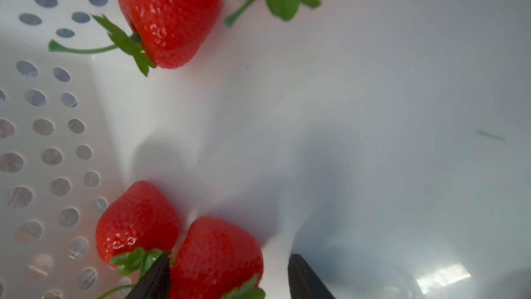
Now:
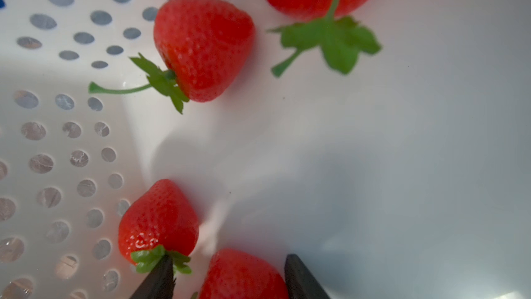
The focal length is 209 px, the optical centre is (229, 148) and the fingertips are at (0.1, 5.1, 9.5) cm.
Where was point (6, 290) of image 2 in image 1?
out of view
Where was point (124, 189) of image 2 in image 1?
[101, 188]
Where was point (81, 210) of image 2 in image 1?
[55, 209]
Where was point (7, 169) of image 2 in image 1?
out of view
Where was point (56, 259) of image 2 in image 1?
[27, 260]
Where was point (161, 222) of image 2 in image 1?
[136, 220]
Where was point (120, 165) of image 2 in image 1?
[96, 162]
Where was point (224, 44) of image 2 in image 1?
[186, 5]
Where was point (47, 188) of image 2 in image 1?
[17, 188]
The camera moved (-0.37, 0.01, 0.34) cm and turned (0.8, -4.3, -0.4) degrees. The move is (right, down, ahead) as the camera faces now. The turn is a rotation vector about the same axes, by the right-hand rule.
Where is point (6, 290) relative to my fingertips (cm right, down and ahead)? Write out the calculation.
Same point in image 1: out of view, so can't triangulate
Estimated depth ≈ 7.7 cm
Right of the camera ≈ -8.2 cm
Down from the camera ≈ 4.9 cm
Offset = (right, down, depth) - fingertips = (-8.2, 4.9, 7.7) - (0.1, 5.1, 9.5) = (-8.3, -0.2, -1.8) cm
Between the fingers? no
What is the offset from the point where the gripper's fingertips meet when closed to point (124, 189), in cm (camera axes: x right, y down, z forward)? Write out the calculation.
Same point in image 1: (101, 188)
Lens distortion: small
With the camera's turn undone = (101, 188) rotated by (-0.8, 4.3, 0.4) degrees = (121, 189)
Parallax in x = 121 - 124 = -3 px, too small to triangulate
Estimated depth ≈ 12.2 cm
Right of the camera = (x - centre x) · depth / focal length = (124 - 229) · 12.2 / 209 = -6.1 cm
Down from the camera = (y - centre y) · depth / focal length = (189 - 148) · 12.2 / 209 = 2.4 cm
Offset = (right, down, depth) - fingertips = (-6.1, 2.4, 12.2) - (0.1, 5.1, 9.5) = (-6.2, -2.7, 2.7) cm
Between the fingers? no
